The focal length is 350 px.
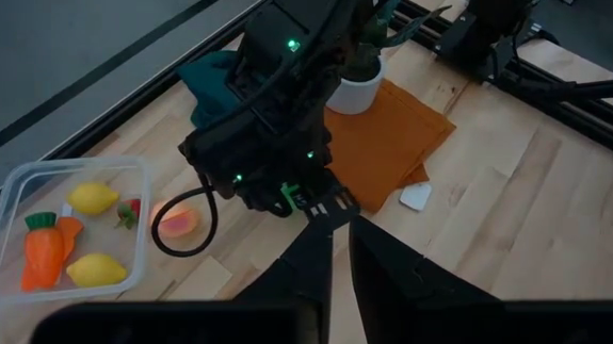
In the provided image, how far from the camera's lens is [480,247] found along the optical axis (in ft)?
1.59

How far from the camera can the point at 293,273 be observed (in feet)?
0.22

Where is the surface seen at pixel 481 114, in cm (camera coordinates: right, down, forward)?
(30.9, -10.2, 60.3)

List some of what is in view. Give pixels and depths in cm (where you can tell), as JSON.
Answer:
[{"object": "carrot", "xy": [47, 252], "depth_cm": 41.3}, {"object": "red berry", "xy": [127, 213], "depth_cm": 45.9}, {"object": "clear tupperware", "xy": [57, 229]}, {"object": "peach", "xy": [179, 223], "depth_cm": 43.9}]

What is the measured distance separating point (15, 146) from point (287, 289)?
75.41 inches

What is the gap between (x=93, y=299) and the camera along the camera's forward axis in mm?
417

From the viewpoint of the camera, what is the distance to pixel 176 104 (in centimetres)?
57.1

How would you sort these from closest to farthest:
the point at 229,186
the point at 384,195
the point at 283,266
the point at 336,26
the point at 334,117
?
the point at 283,266, the point at 336,26, the point at 229,186, the point at 384,195, the point at 334,117

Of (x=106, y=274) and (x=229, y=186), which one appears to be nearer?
(x=229, y=186)

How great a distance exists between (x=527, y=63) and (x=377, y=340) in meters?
0.74

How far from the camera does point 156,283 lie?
1.435ft

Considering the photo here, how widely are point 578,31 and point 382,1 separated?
244.6cm

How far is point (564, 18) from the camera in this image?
2.07 meters

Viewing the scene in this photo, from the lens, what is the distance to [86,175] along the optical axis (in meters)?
0.50

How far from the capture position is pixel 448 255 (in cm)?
47.7

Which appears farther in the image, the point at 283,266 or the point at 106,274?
the point at 106,274

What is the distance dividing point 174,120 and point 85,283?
26.7cm

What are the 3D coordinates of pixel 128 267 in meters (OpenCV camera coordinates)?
(-0.230, 0.124, 0.445)
